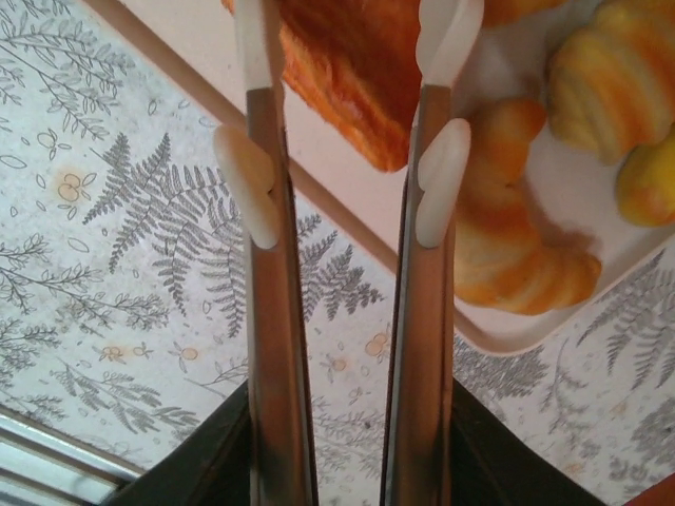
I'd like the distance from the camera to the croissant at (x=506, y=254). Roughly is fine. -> About 18 cm from the camera.
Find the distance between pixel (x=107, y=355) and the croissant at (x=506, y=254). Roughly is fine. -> It comes to 22 cm.
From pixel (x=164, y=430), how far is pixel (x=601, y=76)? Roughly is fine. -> roughly 30 cm
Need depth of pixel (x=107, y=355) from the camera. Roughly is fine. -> The camera is 23 cm from pixel (x=107, y=355).
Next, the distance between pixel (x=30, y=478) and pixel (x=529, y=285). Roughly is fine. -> ~32 cm
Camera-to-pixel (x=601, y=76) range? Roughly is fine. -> About 16 cm from the camera.
